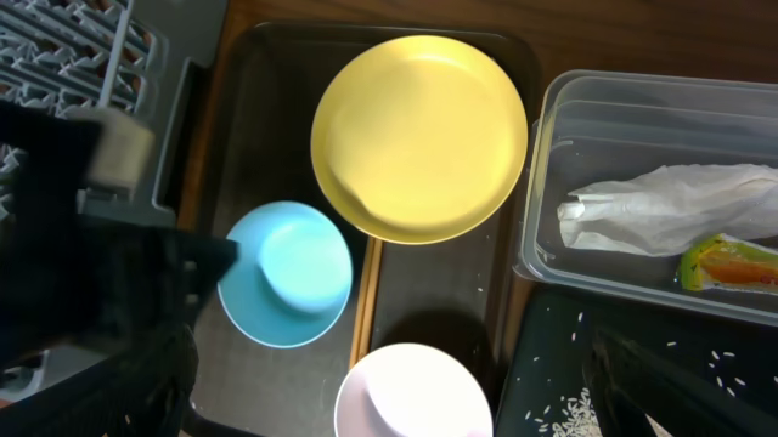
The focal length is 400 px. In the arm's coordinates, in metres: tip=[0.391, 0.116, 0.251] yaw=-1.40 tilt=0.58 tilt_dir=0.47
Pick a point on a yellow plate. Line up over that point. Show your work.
Yellow plate: at (419, 134)
Spot straight below the gripper: (442, 292)
Gap right in the picture ≈ -0.018 m
Gap up in the picture ≈ 0.141 m
Picture right, in the arm's axes = (cos(yaw), sin(yaw)) = (cos(-1.40), sin(-1.40)) = (0.170, -0.985)
Picture up, in the arm's axes = (-sin(yaw), cos(yaw)) = (0.985, 0.170)
Move = gap right × picture right + gap up × picture up = -0.018 × (0.170, -0.985) + 0.141 × (0.985, 0.170) = (0.136, 0.042) m
Target = tip + move = (0.391, 0.116) + (0.136, 0.042) = (0.527, 0.158) m
Length of the move = √(0.136² + 0.042²) = 0.142 m
Lined up before the move (within 0.02 m)? 0.142 ≥ 0.02, so no
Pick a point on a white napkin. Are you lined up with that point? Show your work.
White napkin: at (644, 216)
Spot straight below the gripper: (442, 292)
Gap right in the picture ≈ 0.156 m
Gap up in the picture ≈ 0.060 m
Picture right, in the arm's axes = (cos(yaw), sin(yaw)) = (cos(-1.40), sin(-1.40)) = (0.170, -0.985)
Picture up, in the arm's axes = (-sin(yaw), cos(yaw)) = (0.985, 0.170)
Move = gap right × picture right + gap up × picture up = 0.156 × (0.170, -0.985) + 0.060 × (0.985, 0.170) = (0.086, -0.143) m
Target = tip + move = (0.391, 0.116) + (0.086, -0.143) = (0.477, -0.027) m
Length of the move = √(0.086² + (-0.143)²) = 0.167 m
Lined up (within 0.02 m)? 0.167 ≥ 0.02, so no
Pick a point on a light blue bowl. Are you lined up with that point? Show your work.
Light blue bowl: at (285, 285)
Spot straight below the gripper: (442, 292)
Gap right in the picture ≈ -0.145 m
Gap up in the picture ≈ 0.004 m
Picture right, in the arm's axes = (cos(yaw), sin(yaw)) = (cos(-1.40), sin(-1.40)) = (0.170, -0.985)
Picture up, in the arm's axes = (-sin(yaw), cos(yaw)) = (0.985, 0.170)
Move = gap right × picture right + gap up × picture up = -0.145 × (0.170, -0.985) + 0.004 × (0.985, 0.170) = (-0.021, 0.144) m
Target = tip + move = (0.391, 0.116) + (-0.021, 0.144) = (0.370, 0.260) m
Length of the move = √((-0.021)² + 0.144²) = 0.146 m
Lined up (within 0.02 m)? 0.146 ≥ 0.02, so no
